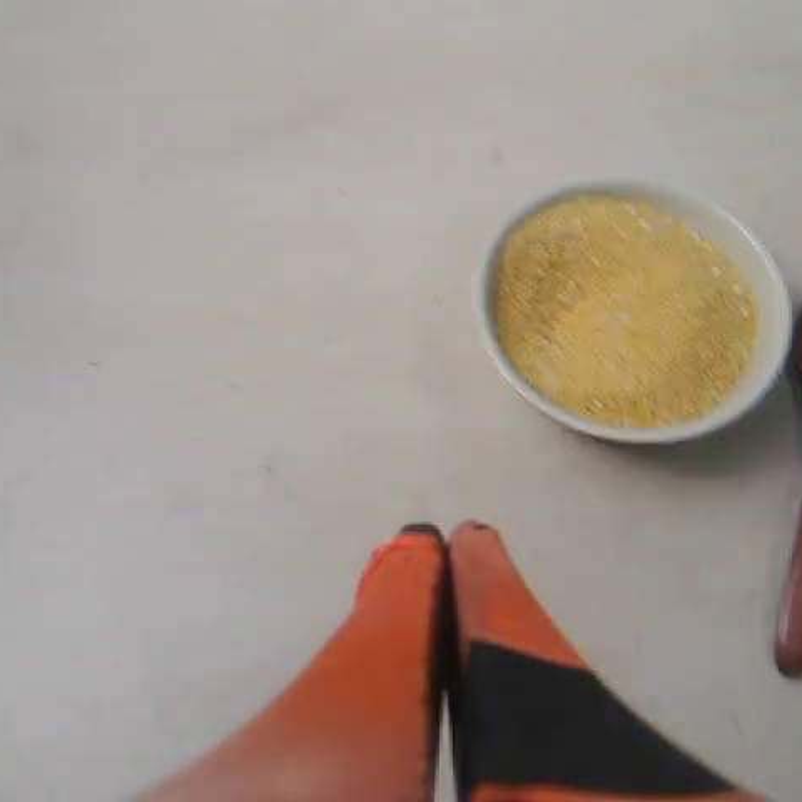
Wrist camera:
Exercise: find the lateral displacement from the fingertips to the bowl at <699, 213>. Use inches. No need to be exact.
4 inches to the right
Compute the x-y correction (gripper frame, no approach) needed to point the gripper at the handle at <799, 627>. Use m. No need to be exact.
0.13 meters to the right, 0.13 meters down
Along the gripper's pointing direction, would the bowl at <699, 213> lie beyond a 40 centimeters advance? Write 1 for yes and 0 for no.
0
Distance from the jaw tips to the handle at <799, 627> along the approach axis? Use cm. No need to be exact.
approximately 16 centimeters
